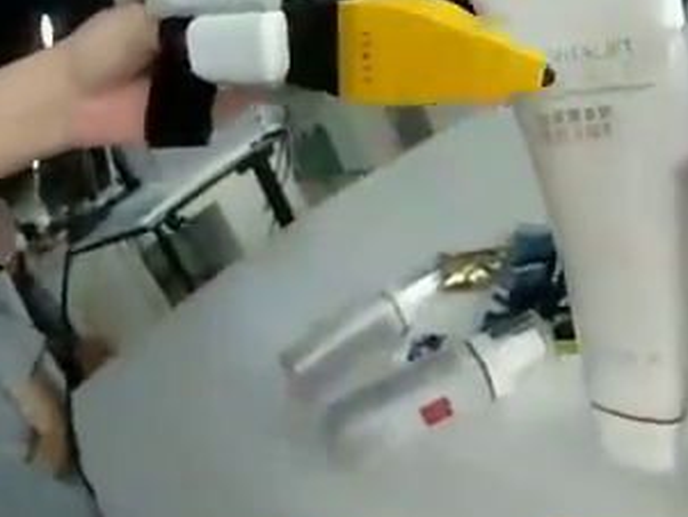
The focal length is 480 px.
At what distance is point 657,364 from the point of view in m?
0.130

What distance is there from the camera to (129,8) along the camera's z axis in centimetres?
16.0

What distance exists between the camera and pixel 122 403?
0.431 m

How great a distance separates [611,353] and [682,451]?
6.5 centimetres

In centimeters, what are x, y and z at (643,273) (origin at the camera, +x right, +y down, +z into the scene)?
(8.5, 0.2, 12.0)

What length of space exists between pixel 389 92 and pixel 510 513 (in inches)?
6.53

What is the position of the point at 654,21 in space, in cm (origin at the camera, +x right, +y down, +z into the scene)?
(7.1, -6.1, 9.0)

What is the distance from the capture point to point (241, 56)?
0.134 m

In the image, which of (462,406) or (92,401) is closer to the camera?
(462,406)

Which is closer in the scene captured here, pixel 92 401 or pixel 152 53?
pixel 152 53

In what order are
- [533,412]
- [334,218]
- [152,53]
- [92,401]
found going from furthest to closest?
[334,218] > [92,401] > [533,412] > [152,53]

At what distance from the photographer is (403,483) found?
21.1cm

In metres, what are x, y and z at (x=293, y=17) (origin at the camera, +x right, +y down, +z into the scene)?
(-0.016, -0.068, 0.125)

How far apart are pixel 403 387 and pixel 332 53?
0.541ft

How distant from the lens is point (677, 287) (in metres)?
0.116

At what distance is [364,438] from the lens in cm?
22.9

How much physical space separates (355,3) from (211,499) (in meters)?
0.264

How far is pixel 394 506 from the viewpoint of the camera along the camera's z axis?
7.89 inches

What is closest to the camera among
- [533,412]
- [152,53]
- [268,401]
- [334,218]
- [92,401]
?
[152,53]

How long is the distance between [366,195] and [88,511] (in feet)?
1.725

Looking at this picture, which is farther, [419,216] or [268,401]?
[419,216]

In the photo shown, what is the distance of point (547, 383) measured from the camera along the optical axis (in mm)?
227

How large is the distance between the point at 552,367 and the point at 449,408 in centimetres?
6.1
